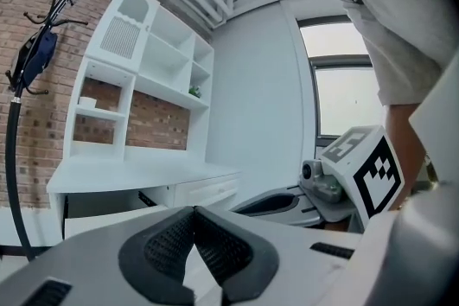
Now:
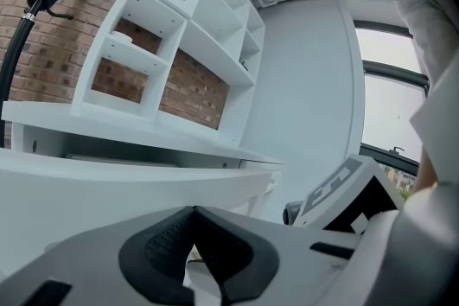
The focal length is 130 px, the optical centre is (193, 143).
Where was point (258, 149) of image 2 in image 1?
[224, 160]
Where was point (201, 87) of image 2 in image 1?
[165, 117]
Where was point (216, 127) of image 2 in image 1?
[184, 147]
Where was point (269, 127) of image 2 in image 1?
[230, 139]
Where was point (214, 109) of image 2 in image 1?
[180, 132]
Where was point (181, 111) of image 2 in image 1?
[151, 141]
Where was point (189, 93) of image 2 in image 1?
[155, 125]
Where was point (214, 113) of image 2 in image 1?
[181, 136]
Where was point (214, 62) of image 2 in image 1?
[170, 96]
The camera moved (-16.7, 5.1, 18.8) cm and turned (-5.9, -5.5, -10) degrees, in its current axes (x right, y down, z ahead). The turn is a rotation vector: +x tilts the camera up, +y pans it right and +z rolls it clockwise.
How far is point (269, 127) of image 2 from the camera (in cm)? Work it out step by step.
Same point in image 1: (230, 139)
Lens distortion: too large to triangulate
Depth by eye ≈ 110.5 cm
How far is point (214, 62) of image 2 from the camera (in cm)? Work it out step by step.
Same point in image 1: (170, 96)
Lens distortion: too large to triangulate
Depth by eye ≈ 82.3 cm
